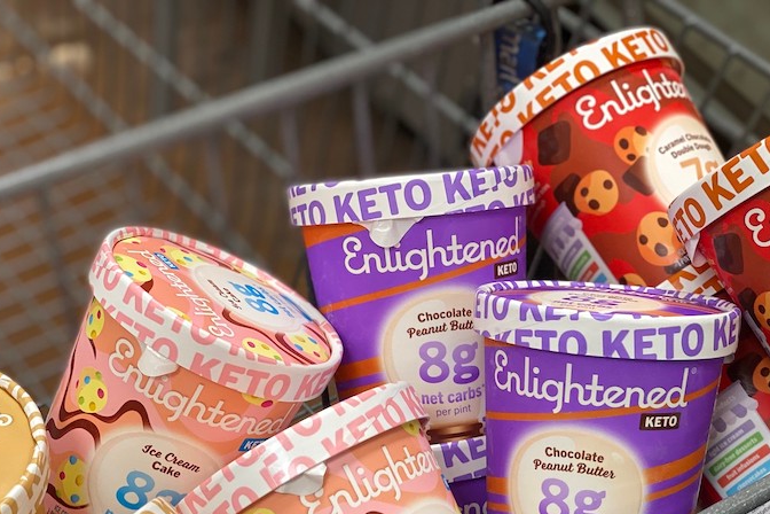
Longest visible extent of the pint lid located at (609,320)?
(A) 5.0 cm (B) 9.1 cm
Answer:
B
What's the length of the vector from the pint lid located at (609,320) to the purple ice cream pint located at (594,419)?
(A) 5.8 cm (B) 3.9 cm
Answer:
B
